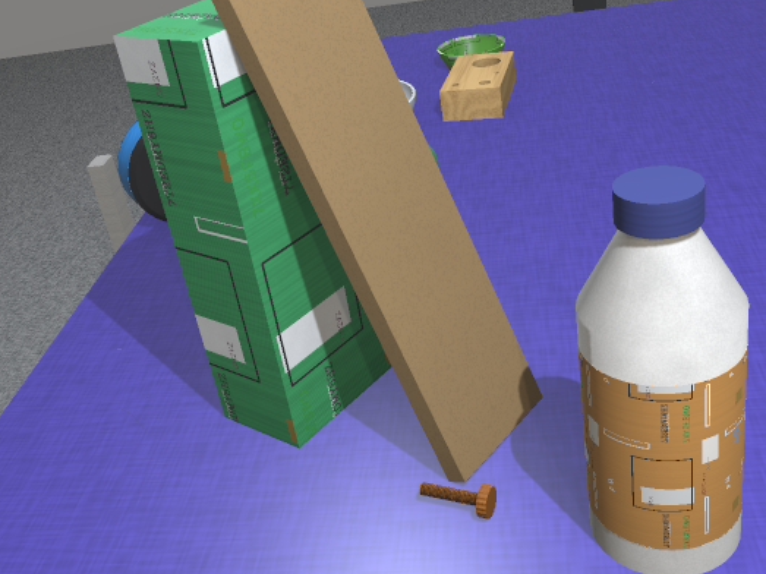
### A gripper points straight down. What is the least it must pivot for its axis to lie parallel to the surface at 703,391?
0°

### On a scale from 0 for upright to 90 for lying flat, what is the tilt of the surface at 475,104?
0°

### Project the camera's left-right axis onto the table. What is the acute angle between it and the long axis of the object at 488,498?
25°

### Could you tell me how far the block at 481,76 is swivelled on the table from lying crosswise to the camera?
76°

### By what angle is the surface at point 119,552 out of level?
0°

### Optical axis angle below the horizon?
30°

